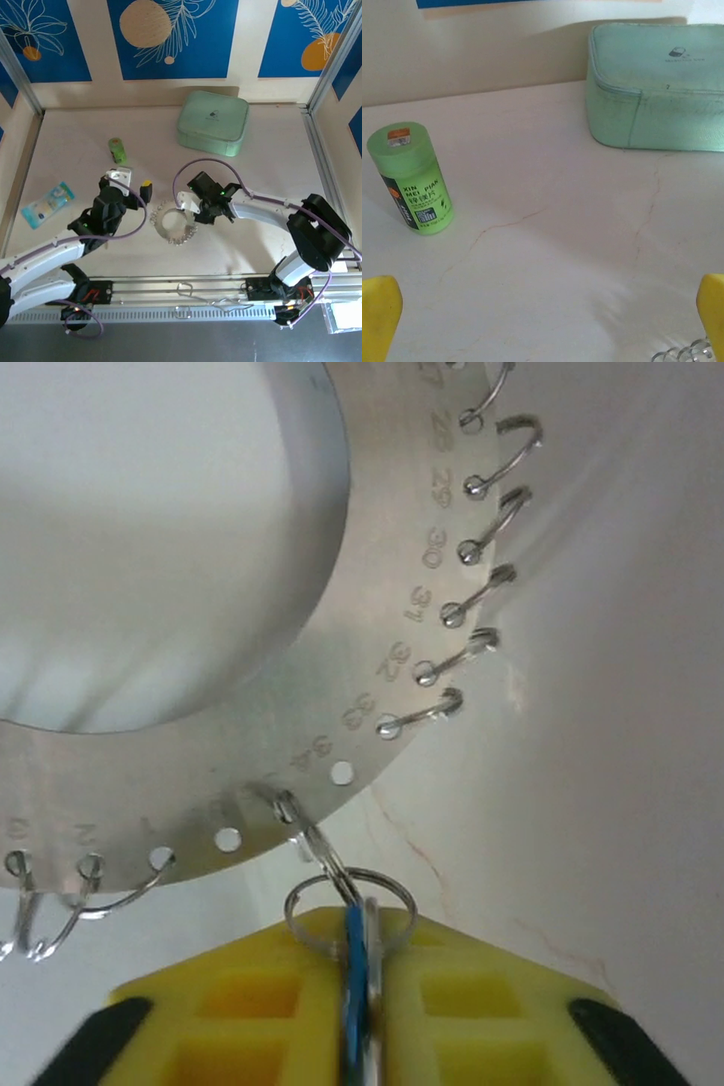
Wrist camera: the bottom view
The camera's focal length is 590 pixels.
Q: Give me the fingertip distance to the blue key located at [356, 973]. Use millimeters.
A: Around 25 millimeters.
